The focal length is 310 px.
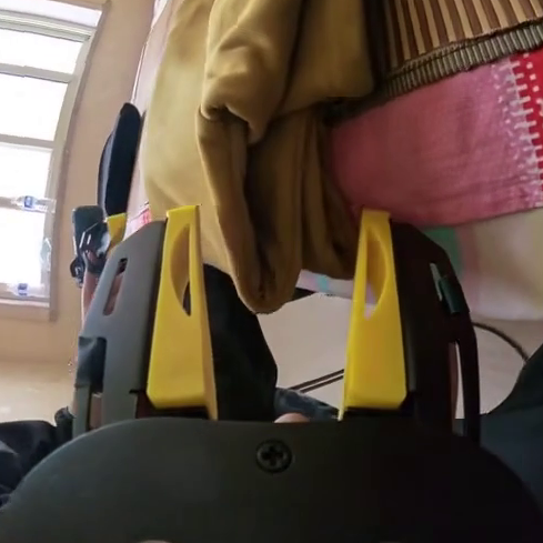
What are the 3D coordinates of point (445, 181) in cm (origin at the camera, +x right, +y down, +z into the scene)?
(8.1, -3.9, 12.6)

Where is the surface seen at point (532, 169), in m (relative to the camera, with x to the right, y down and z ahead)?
(0.108, -0.037, 0.096)

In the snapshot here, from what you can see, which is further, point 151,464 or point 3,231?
point 3,231

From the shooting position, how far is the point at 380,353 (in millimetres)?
72

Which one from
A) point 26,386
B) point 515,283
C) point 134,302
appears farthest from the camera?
point 26,386

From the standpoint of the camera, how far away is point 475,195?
11.9 centimetres

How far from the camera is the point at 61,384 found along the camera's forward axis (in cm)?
131.4

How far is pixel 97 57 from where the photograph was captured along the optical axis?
4.631ft

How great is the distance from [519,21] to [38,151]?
2.136 meters

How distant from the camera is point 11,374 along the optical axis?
1247mm

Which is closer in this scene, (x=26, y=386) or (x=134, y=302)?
(x=134, y=302)

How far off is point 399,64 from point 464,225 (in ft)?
0.291

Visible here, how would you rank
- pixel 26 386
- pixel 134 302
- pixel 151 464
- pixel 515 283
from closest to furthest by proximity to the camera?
pixel 151 464, pixel 134 302, pixel 515 283, pixel 26 386

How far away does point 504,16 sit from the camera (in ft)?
0.267

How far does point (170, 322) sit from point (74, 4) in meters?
2.379

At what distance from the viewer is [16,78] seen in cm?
132.2

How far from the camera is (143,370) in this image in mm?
70

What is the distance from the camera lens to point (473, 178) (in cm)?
11.6

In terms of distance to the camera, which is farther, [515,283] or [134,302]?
[515,283]

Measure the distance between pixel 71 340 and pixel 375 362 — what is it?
1913 mm

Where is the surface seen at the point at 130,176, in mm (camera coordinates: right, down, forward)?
(-457, -295, 908)

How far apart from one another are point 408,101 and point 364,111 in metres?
0.026

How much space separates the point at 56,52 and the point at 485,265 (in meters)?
2.471
